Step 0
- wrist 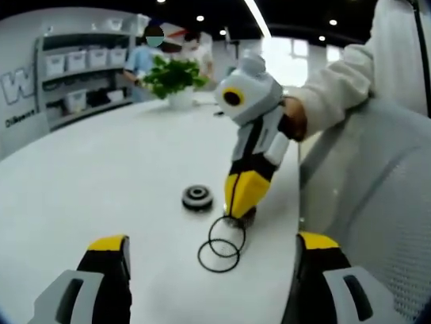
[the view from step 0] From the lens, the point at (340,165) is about 235 millimeters away.
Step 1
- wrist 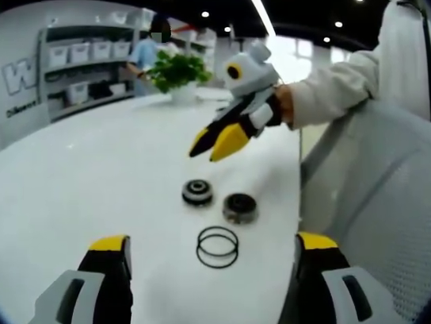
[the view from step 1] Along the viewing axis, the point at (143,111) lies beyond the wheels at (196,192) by 504 millimeters.
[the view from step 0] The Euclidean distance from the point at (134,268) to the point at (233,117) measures 215 millimeters.
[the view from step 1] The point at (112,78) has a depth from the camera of 2118 millimeters.
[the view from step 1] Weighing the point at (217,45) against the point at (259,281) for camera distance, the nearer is the point at (259,281).
